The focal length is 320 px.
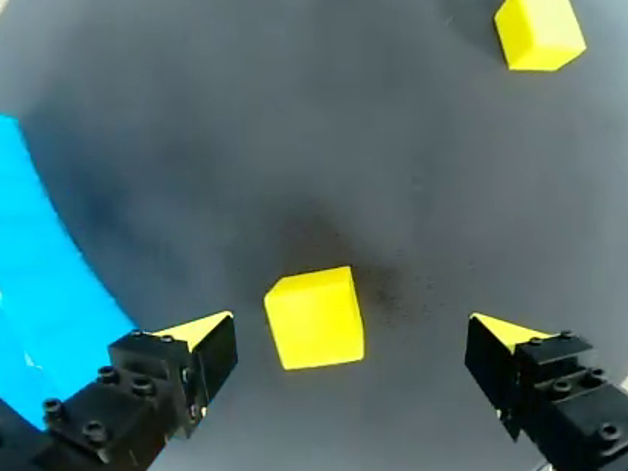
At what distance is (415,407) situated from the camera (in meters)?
0.14

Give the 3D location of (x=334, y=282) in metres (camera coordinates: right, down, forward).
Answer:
(0.007, 0.017, 0.112)

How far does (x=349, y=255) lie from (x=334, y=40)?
98 millimetres

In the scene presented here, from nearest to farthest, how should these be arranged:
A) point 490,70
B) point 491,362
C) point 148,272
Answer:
point 491,362, point 490,70, point 148,272

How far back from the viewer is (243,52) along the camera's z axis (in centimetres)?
13.3

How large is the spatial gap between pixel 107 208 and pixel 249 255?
0.09 meters

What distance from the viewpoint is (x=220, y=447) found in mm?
162

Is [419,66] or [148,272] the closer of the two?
[419,66]

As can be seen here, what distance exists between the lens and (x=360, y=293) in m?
0.14

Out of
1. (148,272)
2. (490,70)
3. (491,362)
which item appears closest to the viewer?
(491,362)

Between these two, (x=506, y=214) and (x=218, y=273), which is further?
(x=218, y=273)

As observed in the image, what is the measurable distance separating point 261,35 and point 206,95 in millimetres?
39

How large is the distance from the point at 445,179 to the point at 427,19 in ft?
0.26

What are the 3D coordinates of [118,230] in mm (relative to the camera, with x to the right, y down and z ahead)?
(-107, 0, 151)

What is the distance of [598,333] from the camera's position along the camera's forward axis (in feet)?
0.41

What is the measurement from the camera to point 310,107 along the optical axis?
0.13 metres

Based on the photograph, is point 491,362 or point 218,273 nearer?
point 491,362

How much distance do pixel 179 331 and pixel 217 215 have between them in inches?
2.47

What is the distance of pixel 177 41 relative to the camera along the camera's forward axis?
0.14 meters

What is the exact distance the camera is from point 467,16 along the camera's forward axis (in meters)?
0.12

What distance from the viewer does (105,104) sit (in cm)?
14.5

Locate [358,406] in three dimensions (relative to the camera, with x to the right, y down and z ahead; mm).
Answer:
(20, 87, 146)

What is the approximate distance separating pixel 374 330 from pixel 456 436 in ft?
0.29
